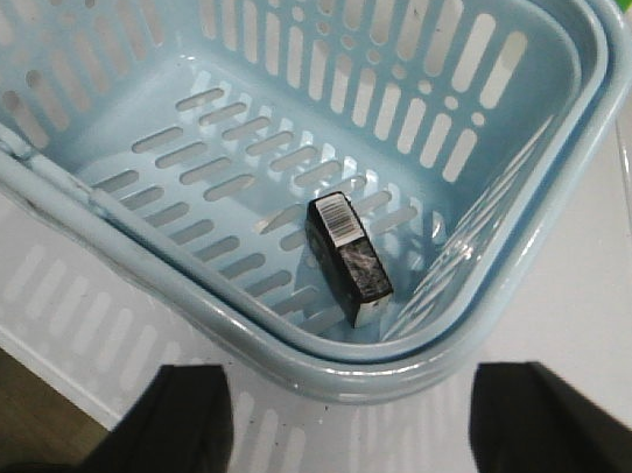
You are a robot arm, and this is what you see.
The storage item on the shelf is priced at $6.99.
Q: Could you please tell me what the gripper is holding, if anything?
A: The gripper doesn't appear to be holding anything.
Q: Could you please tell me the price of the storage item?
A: The storage item is priced at $6.99.
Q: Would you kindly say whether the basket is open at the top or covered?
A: The basket is open at the top.
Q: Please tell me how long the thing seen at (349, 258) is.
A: 7.6 cm
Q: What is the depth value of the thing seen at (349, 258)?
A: 33.4 cm
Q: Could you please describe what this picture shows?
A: A light blue plastic basket with slotted sides holds a small black box with a white barcode label, with two dark gripper fingers visible at the bottom edge of the view.
